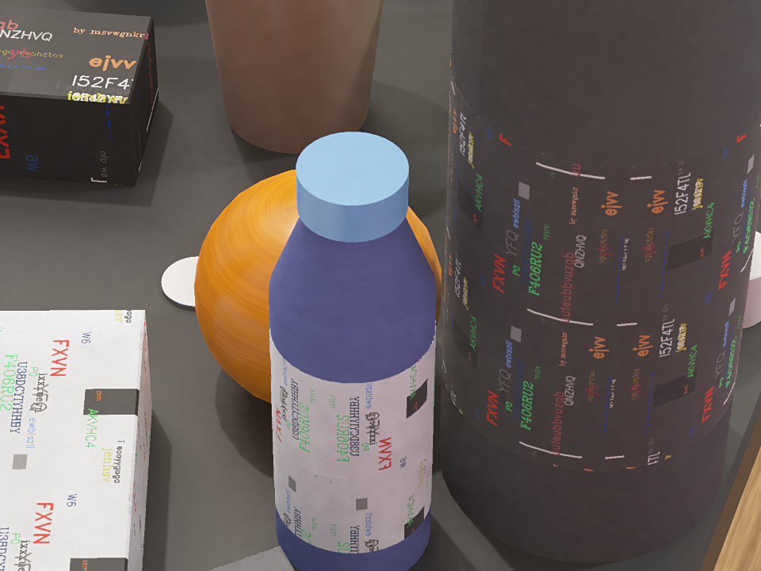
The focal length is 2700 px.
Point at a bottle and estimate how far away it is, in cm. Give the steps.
Pixel: (352, 364)
Endpoints: (270, 351), (434, 351)
Size in the image = 434 - 270 = 164 px
True size ~ 4.6 cm
Depth = focal length * true size / size in the image = 2700 * 4.6 / 164 = 75.7 cm
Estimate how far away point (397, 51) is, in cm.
98.3
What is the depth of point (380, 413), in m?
0.748
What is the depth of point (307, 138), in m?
0.935
